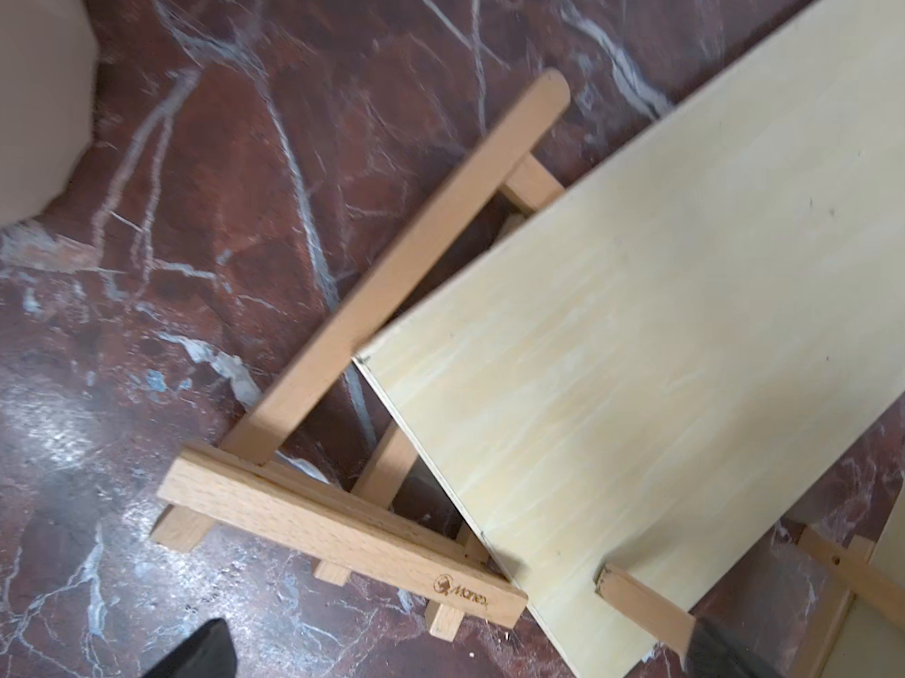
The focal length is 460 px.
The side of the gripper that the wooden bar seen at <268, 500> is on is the left.
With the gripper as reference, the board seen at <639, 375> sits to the right.
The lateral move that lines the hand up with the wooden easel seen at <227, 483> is 3.6 inches left.
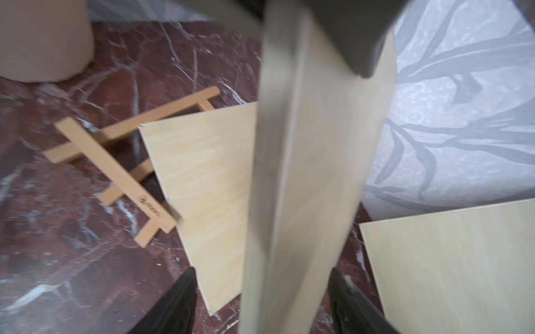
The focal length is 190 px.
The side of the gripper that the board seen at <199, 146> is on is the left.
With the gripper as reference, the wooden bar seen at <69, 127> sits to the left.
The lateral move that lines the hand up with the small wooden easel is 9.3 inches left.
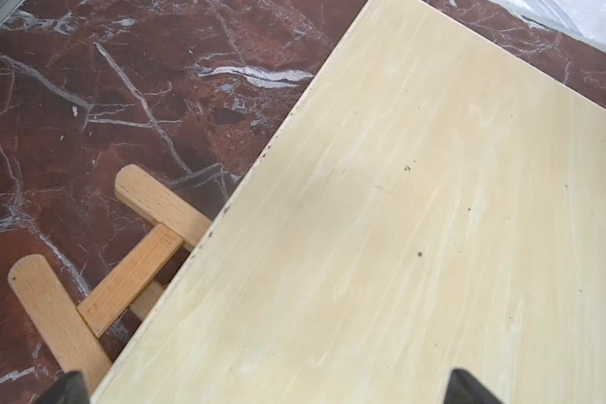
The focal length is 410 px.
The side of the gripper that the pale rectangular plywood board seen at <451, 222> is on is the right.
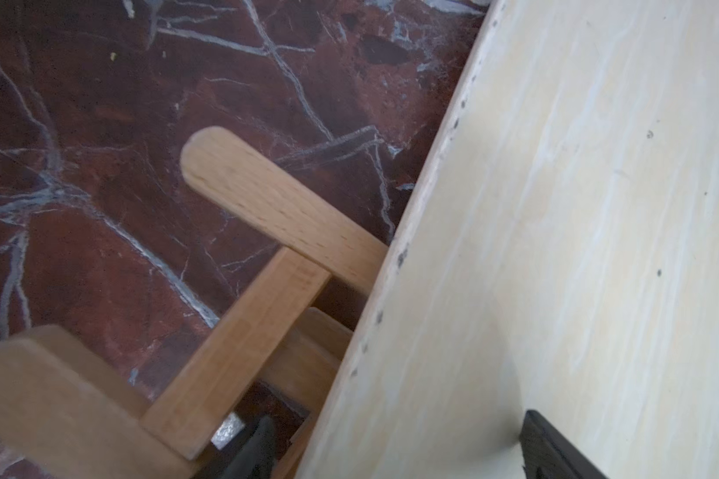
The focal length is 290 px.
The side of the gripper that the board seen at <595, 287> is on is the right.
